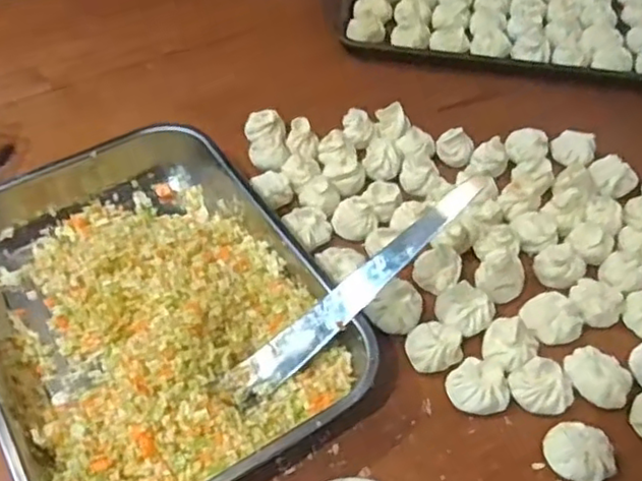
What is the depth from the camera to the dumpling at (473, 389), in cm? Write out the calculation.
Opposite edges: (444, 386), (508, 386)
Actual span across the line of sight ≈ 3.6 cm
Span in the image = 508 − 444 = 64 px
Focal length ≈ 660 px
Distance = focal length × actual span / span in the image = 660 × 3.6 / 64 = 37.1 cm
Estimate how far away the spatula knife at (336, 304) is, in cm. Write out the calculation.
Opposite edges: (224, 399), (489, 180)
Actual span across the line of sight ≈ 19.1 cm
Span in the image = √((489 − 224)² + (399 − 180)²) = 344 px
Distance = focal length × actual span / span in the image = 660 × 19.1 / 344 = 36.6 cm
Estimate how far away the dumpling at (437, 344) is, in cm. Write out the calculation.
Opposite edges: (404, 346), (461, 346)
Actual span across the line of sight ≈ 3.3 cm
Span in the image = 461 − 404 = 57 px
Distance = focal length × actual span / span in the image = 660 × 3.3 / 57 = 38.2 cm
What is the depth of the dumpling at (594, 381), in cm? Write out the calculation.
Opposite edges: (572, 352), (626, 404)
Actual span across the line of sight ≈ 4.2 cm
Span in the image = √((626 − 572)² + (404 − 352)²) = 75 px
Distance = focal length × actual span / span in the image = 660 × 4.2 / 75 = 37.0 cm
